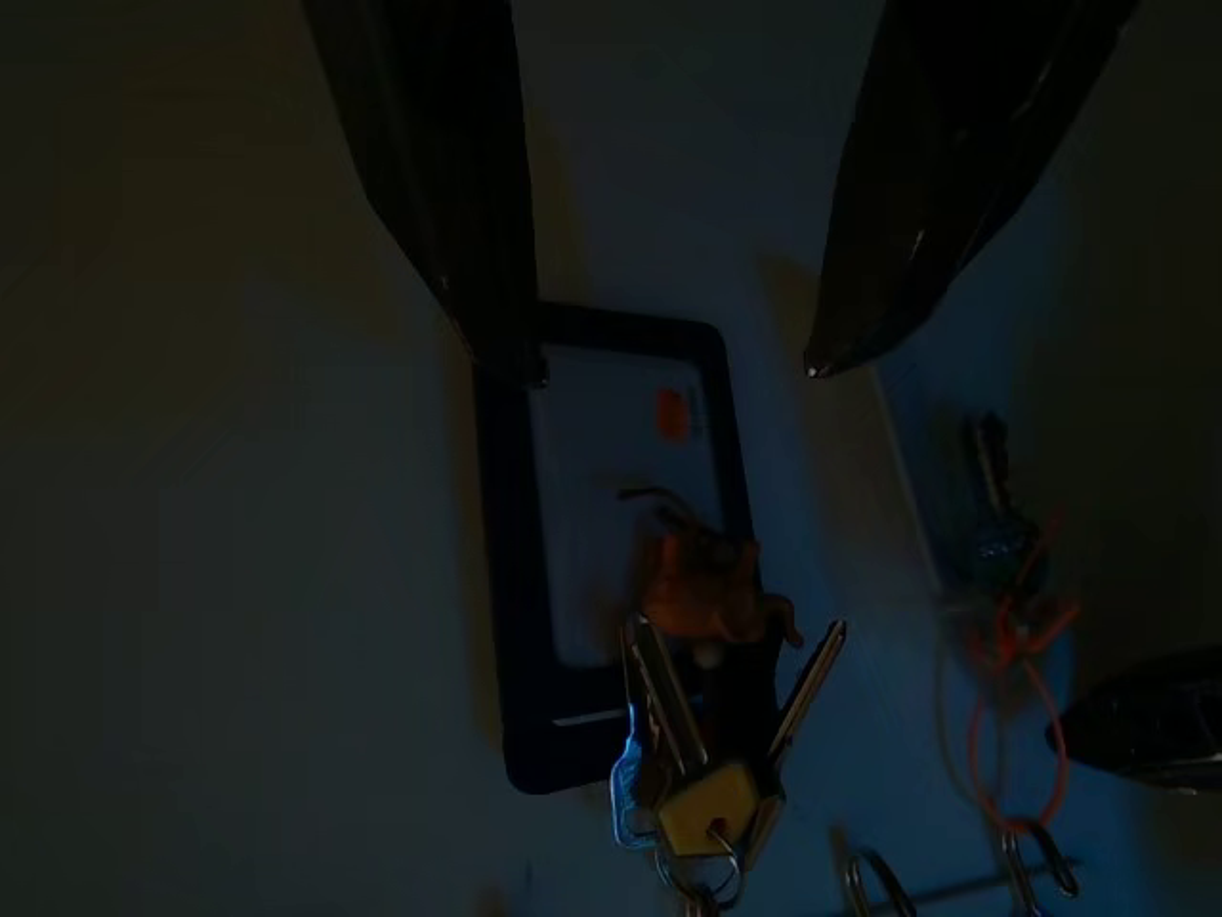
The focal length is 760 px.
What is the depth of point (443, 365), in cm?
14.7
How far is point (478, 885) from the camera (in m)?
0.13
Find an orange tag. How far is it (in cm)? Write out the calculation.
Position in the image: (673, 405)
Endpoints: (674, 390), (674, 440)
Apparent size = 440 − 390 = 50 px
Physical size ≈ 1.2 cm
Depth = focal length × physical size ÷ apparent size = 760 × 1.2 ÷ 50 = 18.2 cm
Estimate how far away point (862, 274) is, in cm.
8.6
